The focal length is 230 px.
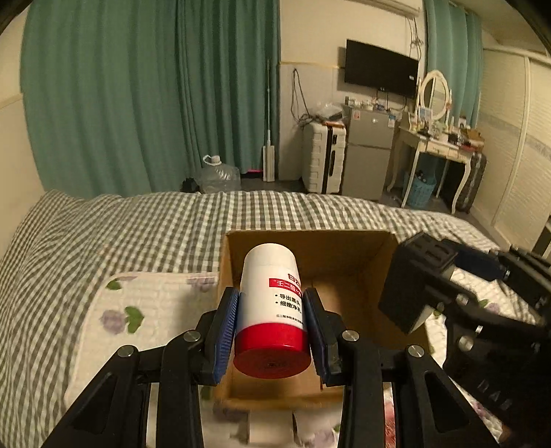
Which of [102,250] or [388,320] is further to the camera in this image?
[102,250]

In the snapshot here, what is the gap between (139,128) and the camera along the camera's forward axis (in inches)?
47.83

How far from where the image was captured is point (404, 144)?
182.0 centimetres

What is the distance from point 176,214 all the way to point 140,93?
4.273 ft

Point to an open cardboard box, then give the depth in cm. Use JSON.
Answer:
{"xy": [351, 250], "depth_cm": 29.5}

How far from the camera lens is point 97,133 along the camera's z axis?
0.838 m

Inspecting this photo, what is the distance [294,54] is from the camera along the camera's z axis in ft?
5.183

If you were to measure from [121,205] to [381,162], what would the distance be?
186.5cm

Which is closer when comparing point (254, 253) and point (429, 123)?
point (254, 253)

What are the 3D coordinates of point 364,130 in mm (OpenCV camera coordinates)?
(706, -744, 1577)

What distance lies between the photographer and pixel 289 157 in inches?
84.75

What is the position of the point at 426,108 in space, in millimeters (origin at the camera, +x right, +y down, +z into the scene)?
(1460, -1139, 1593)

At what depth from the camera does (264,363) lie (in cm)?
8.2

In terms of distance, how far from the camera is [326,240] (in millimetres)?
276

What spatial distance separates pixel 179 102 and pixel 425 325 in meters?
2.290

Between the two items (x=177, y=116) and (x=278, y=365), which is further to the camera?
(x=177, y=116)

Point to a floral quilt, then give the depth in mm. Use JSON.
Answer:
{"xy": [150, 308], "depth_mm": 282}

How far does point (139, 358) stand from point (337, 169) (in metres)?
1.846

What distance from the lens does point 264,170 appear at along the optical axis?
2.223m

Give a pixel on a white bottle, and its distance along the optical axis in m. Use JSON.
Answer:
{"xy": [269, 294], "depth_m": 0.098}
